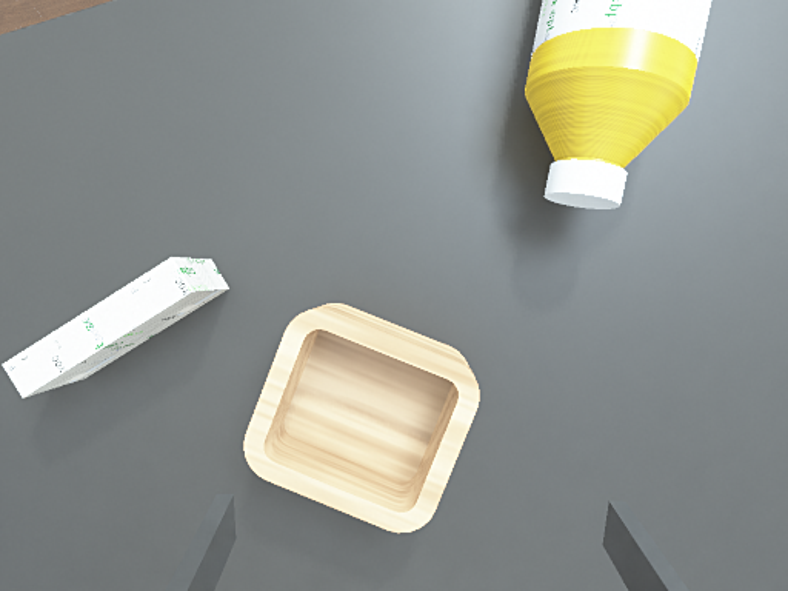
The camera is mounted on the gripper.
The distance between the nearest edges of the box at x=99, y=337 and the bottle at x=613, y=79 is 15.1 centimeters.
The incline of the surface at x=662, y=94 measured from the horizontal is 44 degrees.
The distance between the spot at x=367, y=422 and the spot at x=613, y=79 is 17.6 centimeters.
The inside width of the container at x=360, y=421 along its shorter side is 6.0 centimeters.
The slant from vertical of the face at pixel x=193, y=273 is 0 degrees.
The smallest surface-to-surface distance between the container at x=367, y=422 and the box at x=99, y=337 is 4.2 centimeters.
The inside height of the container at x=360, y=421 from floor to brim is 3.2 centimeters.
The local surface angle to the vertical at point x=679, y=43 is 61 degrees.
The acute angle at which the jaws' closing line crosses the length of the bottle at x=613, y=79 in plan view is 81 degrees.
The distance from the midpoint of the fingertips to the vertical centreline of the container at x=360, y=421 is 2.5 centimeters.
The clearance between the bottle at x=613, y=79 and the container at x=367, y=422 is 7.8 centimeters.
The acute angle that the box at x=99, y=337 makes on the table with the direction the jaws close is 33 degrees.
